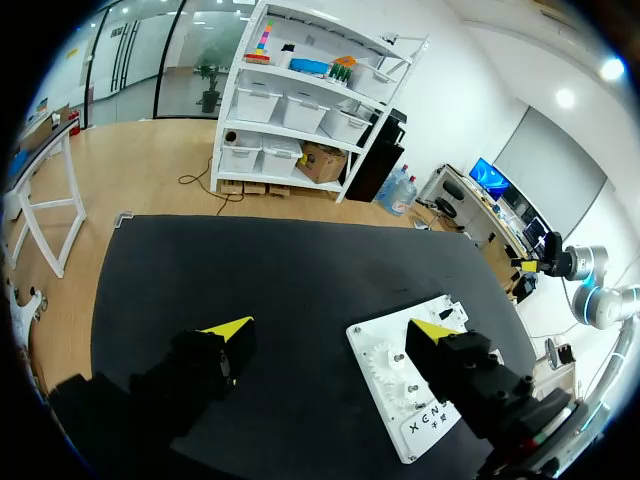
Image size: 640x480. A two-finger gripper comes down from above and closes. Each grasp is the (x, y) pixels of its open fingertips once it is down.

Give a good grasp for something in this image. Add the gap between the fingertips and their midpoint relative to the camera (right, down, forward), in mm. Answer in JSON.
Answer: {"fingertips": [[433, 307], [447, 327]], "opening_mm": 53, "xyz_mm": [222, 146, 364]}

